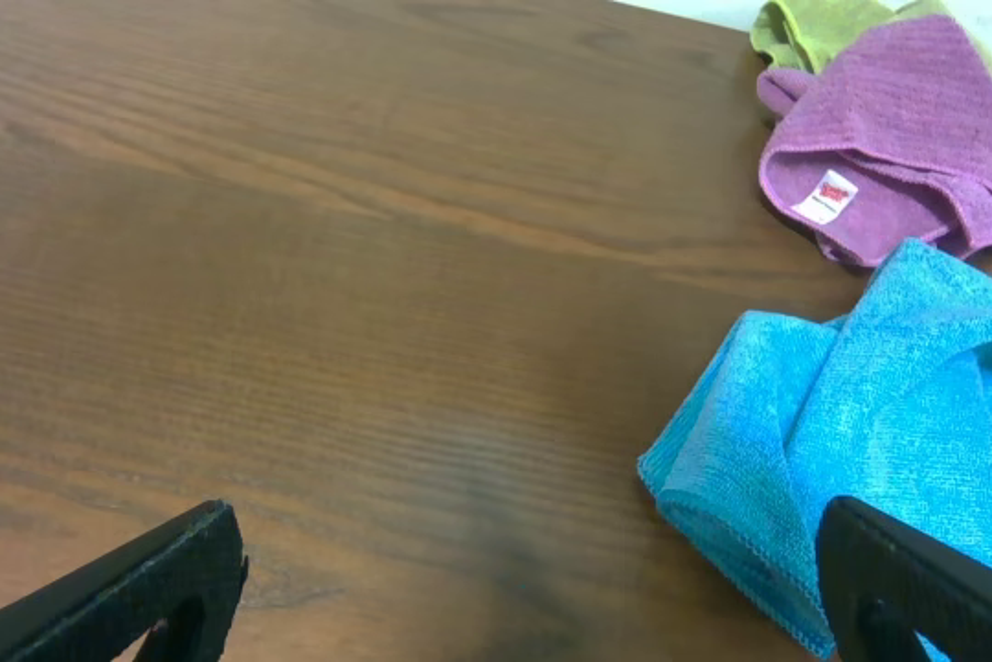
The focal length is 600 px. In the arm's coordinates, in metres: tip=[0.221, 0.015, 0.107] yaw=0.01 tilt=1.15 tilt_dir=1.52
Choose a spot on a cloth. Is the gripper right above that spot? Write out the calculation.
Cloth: pixel (875, 405)
Where the gripper would land: below the picture
Offset right in the picture ≈ 0.140 m
Offset up in the picture ≈ 0.087 m
Picture right, in the arm's axes = (cos(yaw), sin(yaw)) = (cos(0.01), sin(0.01)) = (1.000, 0.010)
Picture up, in the arm's axes = (-sin(yaw), cos(yaw)) = (-0.010, 1.000)
Move = offset right · picture right + offset up · picture up = 0.140 · (1.000, 0.010) + 0.087 · (-0.010, 1.000) = (0.139, 0.088) m
New position = tip + move = (0.221, 0.015) + (0.139, 0.088) = (0.360, 0.103) m
Distance to move = √(0.139² + 0.088²) = 0.165 m
Lined up (within 0.02 m)? 0.165 ≥ 0.02, so no
